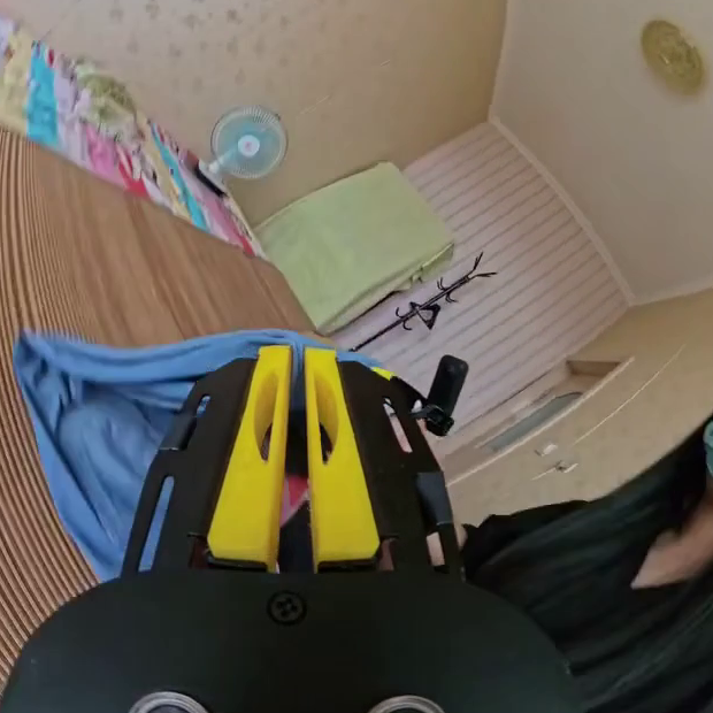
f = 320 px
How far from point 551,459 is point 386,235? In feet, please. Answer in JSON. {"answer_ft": 6.1}
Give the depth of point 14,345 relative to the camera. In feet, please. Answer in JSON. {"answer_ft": 0.7}
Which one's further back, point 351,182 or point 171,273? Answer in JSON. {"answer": "point 351,182"}
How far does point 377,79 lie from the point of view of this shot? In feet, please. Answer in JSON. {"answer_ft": 5.3}
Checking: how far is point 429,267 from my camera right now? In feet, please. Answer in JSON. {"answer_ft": 8.2}
